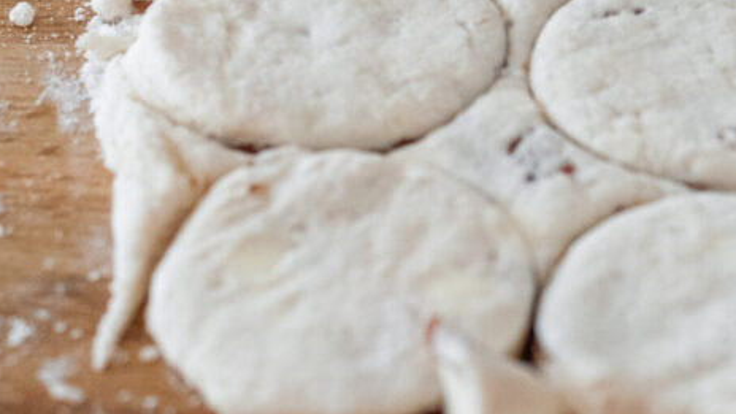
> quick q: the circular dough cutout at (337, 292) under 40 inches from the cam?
Yep.
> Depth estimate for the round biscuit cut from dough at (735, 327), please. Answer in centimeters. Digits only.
46.1
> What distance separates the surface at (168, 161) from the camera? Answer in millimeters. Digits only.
498
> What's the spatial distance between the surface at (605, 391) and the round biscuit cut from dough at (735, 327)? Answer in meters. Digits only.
0.026
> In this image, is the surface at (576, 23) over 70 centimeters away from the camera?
Nope.
